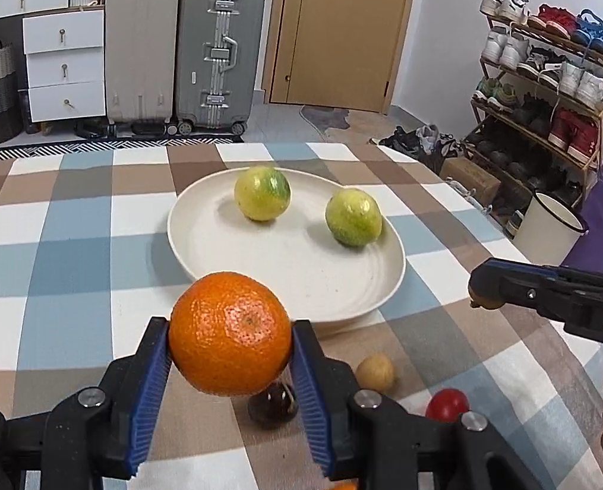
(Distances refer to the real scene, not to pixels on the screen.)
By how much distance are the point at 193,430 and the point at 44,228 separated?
0.906ft

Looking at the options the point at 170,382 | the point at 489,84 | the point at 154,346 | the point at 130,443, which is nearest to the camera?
the point at 130,443

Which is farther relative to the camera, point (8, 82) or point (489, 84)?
point (489, 84)

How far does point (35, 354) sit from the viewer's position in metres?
0.218

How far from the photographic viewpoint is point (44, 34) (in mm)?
1231

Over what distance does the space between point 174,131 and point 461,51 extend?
6.954 ft

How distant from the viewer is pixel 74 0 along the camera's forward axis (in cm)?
120.8

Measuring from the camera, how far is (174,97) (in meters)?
1.765

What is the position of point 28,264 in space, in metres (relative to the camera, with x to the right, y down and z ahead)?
(-0.263, 0.021, 0.284)

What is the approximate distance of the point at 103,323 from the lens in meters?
0.262

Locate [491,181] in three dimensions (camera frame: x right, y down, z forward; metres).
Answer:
(1.035, -0.321, 1.754)

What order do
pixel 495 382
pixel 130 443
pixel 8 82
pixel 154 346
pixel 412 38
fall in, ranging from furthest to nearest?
1. pixel 412 38
2. pixel 8 82
3. pixel 495 382
4. pixel 154 346
5. pixel 130 443

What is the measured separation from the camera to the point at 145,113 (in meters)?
1.744

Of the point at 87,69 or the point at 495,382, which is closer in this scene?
the point at 495,382

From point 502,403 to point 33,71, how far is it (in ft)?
6.909

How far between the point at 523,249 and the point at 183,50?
1867mm

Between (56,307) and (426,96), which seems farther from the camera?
(426,96)

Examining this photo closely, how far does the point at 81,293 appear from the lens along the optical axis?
27.8 centimetres

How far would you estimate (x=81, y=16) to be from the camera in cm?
127.2

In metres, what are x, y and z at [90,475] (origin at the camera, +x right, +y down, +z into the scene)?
(-0.034, 0.041, 0.046)

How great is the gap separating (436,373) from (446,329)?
61 millimetres

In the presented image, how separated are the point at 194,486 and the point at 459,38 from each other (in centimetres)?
294.2

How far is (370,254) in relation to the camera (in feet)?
1.326
